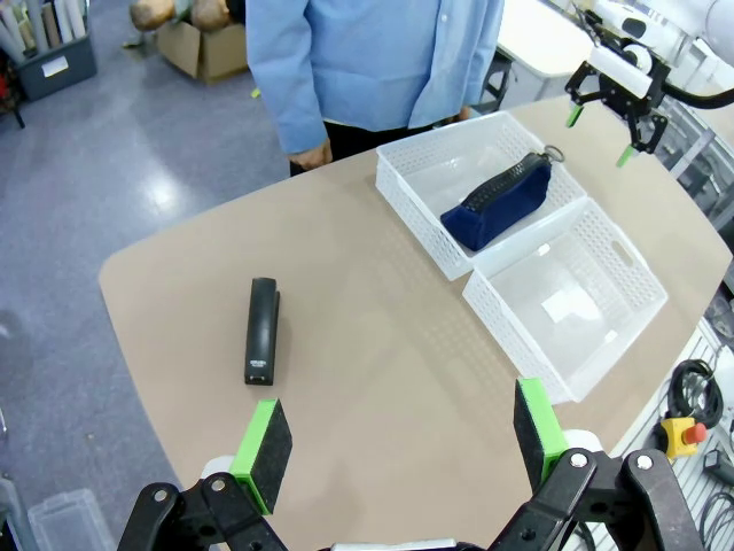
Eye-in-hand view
Q1. Please work out how wide the black stapler @ 262,331 is. Answer in millimeters. Roughly is fine. Don't use digits.
A1. Thirty-three millimetres.

Q2. Tell me the distance from the viewpoint to the counter @ 390,380. Answer in millimeters. Roughly is fine. Don't use digits.
A2. Four hundred eighty-seven millimetres.

Q3. how long the black stapler @ 262,331 is? Answer in millimeters. Roughly is fine. Don't use digits.
A3. One hundred eighteen millimetres.

